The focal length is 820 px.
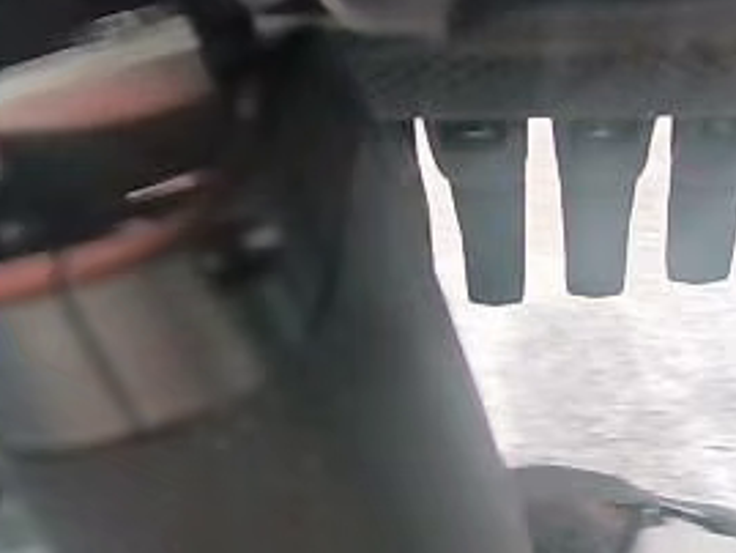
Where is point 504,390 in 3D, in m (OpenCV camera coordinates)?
(0.099, 0.083, 0.589)

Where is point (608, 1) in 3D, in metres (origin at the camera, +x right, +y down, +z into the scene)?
(0.017, -0.019, 0.058)

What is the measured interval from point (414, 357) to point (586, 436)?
1.724 feet

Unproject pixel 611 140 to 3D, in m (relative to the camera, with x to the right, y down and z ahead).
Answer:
(0.031, -0.017, 0.103)

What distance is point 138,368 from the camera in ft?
0.212

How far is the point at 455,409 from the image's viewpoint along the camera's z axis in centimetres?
7.9

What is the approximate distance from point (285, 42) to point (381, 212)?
0.015m

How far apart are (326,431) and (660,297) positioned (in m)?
0.538

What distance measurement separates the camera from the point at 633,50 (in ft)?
0.209

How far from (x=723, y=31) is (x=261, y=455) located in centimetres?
4.9

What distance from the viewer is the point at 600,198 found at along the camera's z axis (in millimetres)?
120

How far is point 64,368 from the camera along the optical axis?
2.58 inches

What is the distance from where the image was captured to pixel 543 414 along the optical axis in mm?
577

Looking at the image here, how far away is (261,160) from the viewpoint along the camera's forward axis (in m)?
0.062

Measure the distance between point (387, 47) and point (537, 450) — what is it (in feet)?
1.777

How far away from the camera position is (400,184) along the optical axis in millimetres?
72

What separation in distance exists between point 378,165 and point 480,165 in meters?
0.044

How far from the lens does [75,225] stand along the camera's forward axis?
6.4cm
